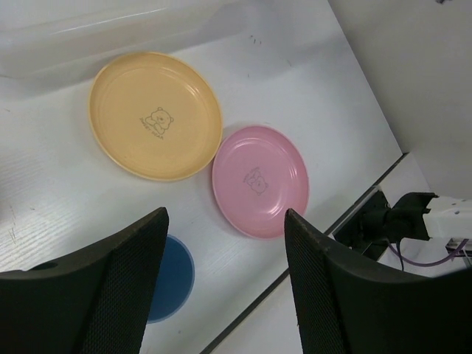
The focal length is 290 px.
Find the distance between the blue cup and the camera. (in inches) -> 12.5
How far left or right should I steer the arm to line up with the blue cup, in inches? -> left 2.4
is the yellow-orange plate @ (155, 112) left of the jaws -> yes
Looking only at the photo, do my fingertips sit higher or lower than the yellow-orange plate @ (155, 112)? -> lower
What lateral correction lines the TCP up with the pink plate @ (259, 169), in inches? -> right 1.8
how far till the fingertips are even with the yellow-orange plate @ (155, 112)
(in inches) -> 10.9
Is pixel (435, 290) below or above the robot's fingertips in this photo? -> below
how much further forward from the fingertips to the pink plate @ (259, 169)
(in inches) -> 10.3
